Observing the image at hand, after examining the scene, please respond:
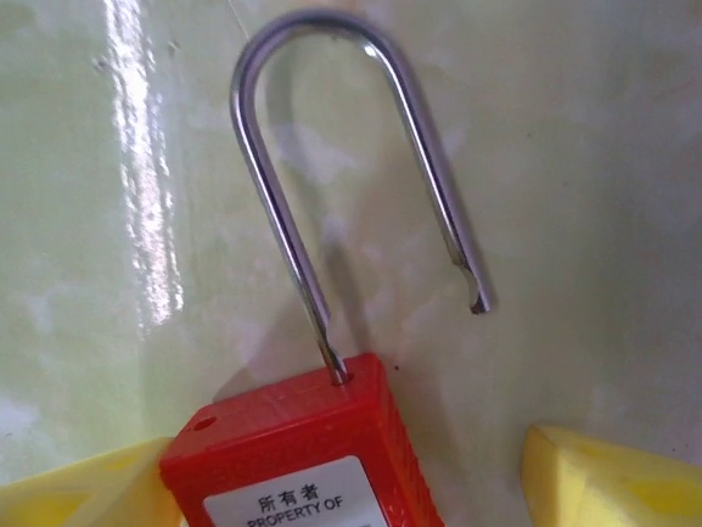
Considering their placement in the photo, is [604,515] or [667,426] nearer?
[604,515]

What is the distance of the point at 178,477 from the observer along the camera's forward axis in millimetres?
76

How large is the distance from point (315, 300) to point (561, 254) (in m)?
0.045

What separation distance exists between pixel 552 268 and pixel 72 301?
92 mm

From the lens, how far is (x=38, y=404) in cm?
9.7

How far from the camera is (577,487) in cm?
7.2

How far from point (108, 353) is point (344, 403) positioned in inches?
2.03

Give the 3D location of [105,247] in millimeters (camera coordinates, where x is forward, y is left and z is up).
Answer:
(89, 47, 3)

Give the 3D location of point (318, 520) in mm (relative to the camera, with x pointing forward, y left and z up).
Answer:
(77, 5, -42)

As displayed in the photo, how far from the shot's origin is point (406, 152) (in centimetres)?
8.2

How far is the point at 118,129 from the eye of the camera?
8.4 cm

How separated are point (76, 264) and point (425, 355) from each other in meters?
0.069

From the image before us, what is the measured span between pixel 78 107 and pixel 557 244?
0.089 m

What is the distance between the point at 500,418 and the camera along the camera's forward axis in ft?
0.302

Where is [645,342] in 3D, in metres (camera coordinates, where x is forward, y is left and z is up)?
(0.087, -0.054, -0.015)

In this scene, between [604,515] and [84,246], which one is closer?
[604,515]

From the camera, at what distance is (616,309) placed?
8.6cm

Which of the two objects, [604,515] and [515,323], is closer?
[604,515]

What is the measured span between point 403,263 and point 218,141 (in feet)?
0.130

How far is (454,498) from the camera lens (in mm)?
96

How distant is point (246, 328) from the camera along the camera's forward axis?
3.58 inches
